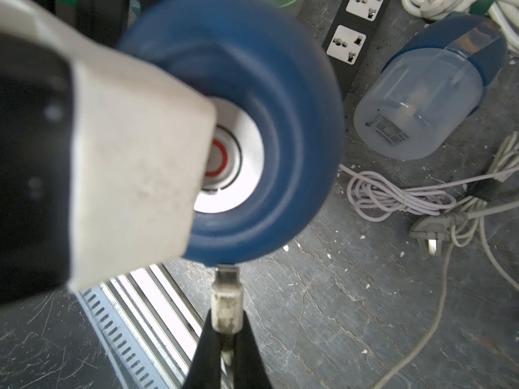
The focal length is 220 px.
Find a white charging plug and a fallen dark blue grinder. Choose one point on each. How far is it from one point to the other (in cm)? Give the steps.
White charging plug: at (227, 300), depth ≈ 7.4 cm
Fallen dark blue grinder: at (436, 94), depth ≈ 18.9 cm
Difference across the image ≈ 21.3 cm
Depth difference = 18.9 − 7.4 = 11.5 cm
Straight-line distance = √(difference across the image² + depth difference²) = √(21.3² + 11.5²) = 24.2 cm
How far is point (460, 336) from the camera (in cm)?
27.1
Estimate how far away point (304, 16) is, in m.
0.284
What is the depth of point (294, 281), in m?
0.292
